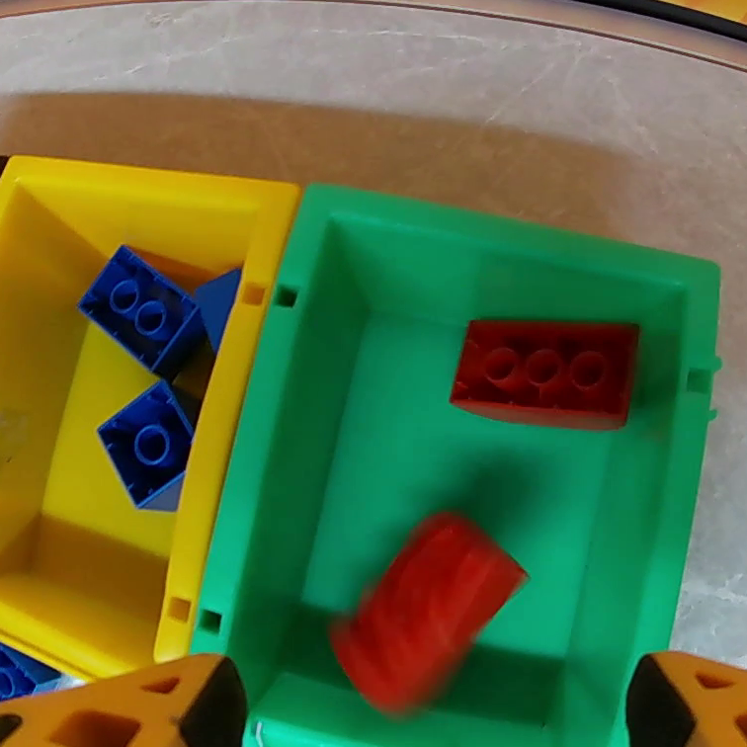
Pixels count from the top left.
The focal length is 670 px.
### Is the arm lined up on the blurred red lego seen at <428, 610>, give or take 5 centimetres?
nope

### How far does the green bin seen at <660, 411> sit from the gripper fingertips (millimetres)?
109 millimetres

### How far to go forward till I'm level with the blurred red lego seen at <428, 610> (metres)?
0.071 metres

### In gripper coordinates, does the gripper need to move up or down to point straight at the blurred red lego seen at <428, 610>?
down

